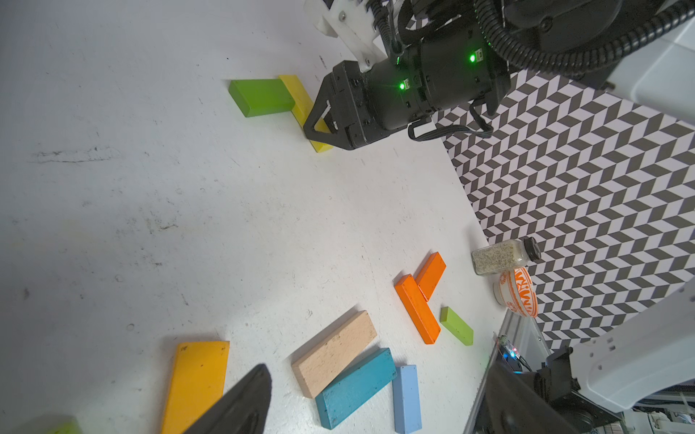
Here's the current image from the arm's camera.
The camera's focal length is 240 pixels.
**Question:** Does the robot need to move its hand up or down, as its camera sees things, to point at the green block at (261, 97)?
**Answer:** up

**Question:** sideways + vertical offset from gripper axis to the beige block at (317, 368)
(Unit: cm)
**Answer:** 4 cm left, 11 cm down

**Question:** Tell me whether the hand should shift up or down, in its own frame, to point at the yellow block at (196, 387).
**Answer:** down

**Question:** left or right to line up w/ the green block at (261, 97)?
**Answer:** left

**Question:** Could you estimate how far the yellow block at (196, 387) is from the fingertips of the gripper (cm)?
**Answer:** 13 cm

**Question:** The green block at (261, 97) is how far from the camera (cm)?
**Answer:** 26 cm

